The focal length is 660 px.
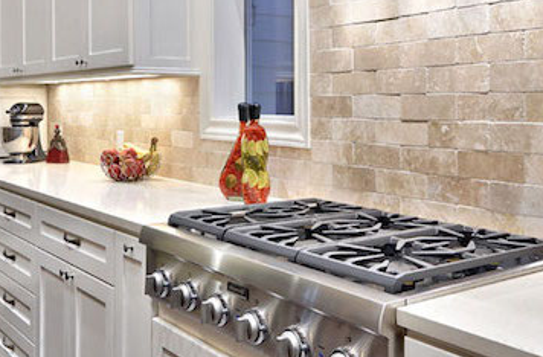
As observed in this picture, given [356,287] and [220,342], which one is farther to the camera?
[220,342]

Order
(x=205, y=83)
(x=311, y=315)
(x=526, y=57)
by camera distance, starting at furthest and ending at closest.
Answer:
(x=205, y=83) > (x=526, y=57) > (x=311, y=315)

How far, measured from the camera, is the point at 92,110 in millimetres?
3849

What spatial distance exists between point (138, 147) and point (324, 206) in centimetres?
152

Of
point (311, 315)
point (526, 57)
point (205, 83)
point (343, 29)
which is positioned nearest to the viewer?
point (311, 315)

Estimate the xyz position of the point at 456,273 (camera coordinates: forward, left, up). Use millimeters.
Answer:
(1335, -366, -186)

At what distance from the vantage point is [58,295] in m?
2.49

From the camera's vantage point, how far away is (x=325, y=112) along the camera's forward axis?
227cm

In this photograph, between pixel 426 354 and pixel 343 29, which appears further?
pixel 343 29

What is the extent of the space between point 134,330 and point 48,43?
75.8 inches

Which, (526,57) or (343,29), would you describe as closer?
(526,57)

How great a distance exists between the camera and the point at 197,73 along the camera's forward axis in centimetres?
282

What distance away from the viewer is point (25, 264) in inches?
110

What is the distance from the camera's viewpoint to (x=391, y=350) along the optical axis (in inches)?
47.1

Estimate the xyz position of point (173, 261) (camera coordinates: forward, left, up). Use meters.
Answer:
(1.85, 0.27, -0.23)

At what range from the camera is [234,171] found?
2321 millimetres

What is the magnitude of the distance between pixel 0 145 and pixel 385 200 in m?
2.95

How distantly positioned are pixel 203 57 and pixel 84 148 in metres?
1.49

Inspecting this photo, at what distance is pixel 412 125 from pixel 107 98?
2180 millimetres

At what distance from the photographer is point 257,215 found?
77.3 inches

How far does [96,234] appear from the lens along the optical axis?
2.20 meters

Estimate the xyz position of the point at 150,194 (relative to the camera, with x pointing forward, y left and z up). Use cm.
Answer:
(259, 48, -6)

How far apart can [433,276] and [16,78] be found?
323cm
